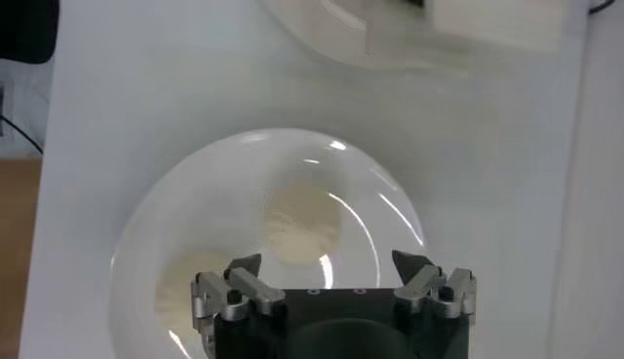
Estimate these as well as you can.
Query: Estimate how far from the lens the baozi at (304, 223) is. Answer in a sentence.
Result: The camera is 0.329 m from the baozi at (304, 223).
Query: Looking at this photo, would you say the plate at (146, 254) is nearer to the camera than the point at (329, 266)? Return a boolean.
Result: true
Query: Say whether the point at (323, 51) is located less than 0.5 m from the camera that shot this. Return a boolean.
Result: true
